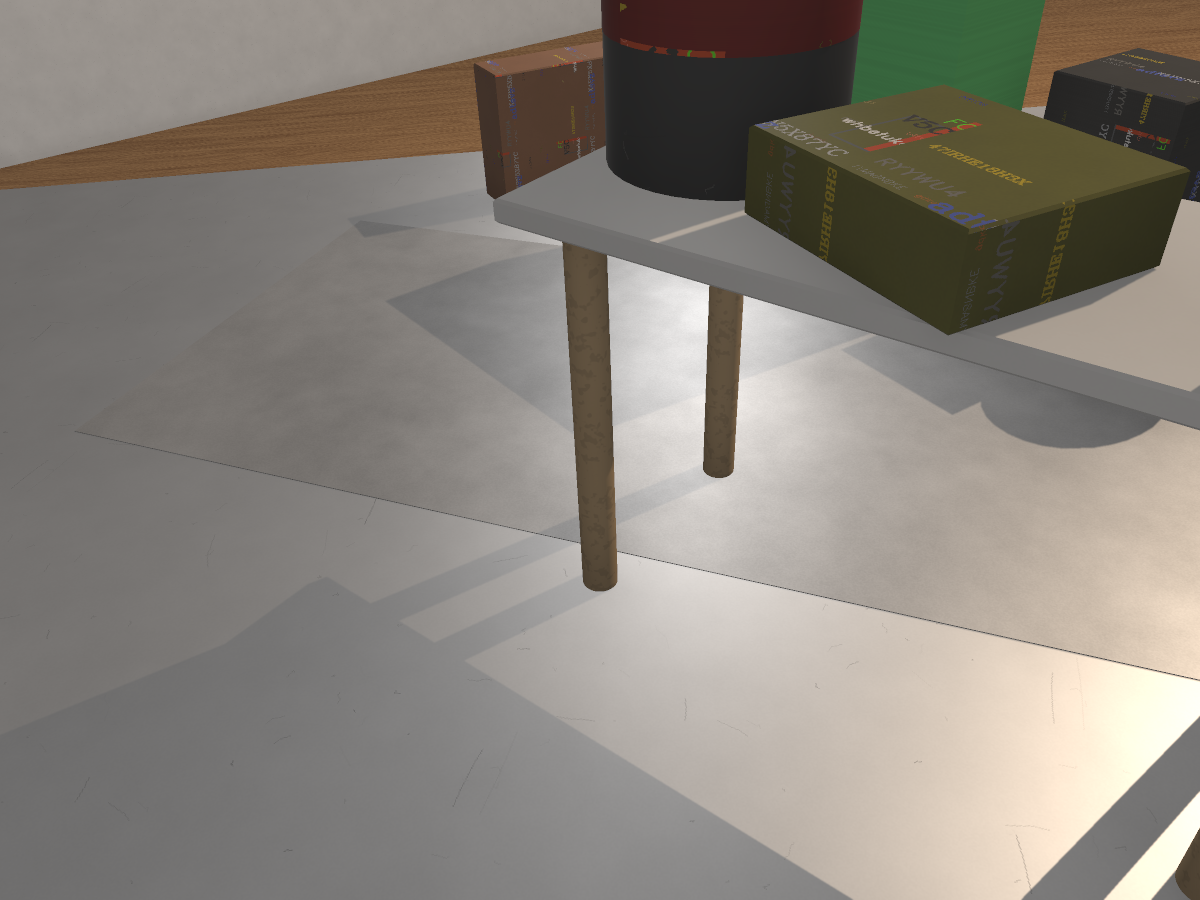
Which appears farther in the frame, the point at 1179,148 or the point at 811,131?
the point at 1179,148

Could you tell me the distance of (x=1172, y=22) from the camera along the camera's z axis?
3.35 meters

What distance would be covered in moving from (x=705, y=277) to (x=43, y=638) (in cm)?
27.9

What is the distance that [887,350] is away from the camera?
50.5 cm

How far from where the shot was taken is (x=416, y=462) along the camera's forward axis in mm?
441

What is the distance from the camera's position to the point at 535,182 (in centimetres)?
30.4

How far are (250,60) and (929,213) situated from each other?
304.5 cm

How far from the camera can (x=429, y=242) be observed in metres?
0.63

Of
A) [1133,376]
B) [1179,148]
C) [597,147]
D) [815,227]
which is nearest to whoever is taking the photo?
[1133,376]

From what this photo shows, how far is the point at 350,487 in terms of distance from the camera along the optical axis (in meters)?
0.43

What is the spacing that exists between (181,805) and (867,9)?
0.45 metres

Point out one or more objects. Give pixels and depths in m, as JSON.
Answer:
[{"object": "box", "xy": [961, 202], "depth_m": 0.216}]

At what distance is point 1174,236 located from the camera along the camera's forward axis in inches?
10.13

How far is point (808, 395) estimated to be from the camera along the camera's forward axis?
0.47 m

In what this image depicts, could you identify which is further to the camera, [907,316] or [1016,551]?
[1016,551]

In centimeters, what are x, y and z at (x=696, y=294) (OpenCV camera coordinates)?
(5.5, -8.9, 56.2)

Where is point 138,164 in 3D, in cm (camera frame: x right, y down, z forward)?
(-120.1, -74.3, 256.2)

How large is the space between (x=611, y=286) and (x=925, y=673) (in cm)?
31.2
